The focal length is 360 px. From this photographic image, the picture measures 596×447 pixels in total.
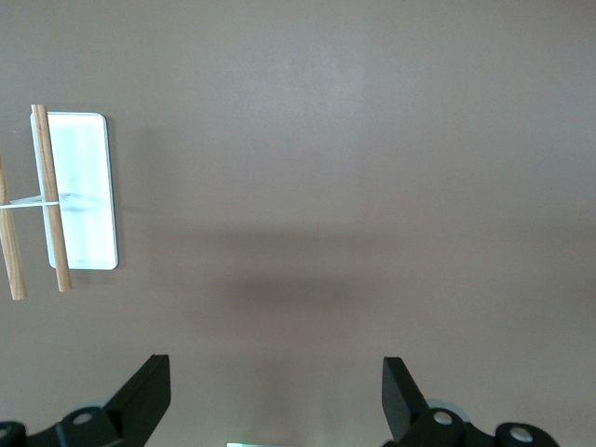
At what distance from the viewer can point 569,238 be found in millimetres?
564

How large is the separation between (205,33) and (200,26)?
1.1cm

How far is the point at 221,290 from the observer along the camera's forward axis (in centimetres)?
58.5

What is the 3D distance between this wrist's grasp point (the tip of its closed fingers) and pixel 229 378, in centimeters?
51.0

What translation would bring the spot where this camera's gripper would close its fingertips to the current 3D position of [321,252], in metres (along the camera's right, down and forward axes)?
(0.043, -0.022, 0.407)

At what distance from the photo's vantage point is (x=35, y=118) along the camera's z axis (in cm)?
42.8

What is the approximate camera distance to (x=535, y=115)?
52.4cm

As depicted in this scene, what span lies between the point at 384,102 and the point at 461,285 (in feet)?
1.027

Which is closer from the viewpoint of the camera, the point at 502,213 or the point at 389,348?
the point at 502,213

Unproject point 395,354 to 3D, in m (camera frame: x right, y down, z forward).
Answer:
(0.160, 0.214, 0.608)

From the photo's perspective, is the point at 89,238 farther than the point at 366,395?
No

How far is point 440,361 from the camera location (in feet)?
2.003

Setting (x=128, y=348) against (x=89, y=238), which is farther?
(x=128, y=348)

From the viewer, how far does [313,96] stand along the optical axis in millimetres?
521

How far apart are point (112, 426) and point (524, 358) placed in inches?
27.06

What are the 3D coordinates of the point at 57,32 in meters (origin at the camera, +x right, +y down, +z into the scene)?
(-0.343, -0.275, 0.504)

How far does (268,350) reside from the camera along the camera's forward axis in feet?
1.994

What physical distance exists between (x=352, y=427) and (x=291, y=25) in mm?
663

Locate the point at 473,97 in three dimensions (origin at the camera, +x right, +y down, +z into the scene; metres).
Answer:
(0.250, -0.189, 0.520)

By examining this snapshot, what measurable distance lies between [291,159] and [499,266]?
1.223 ft

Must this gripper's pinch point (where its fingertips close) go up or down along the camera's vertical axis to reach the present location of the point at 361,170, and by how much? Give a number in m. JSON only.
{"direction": "up", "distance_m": 0.147}

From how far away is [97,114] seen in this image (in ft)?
1.724

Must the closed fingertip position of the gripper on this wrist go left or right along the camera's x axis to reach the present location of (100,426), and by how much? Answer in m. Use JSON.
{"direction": "left", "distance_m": 0.045}

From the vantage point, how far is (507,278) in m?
0.578

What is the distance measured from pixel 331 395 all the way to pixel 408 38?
22.81 inches
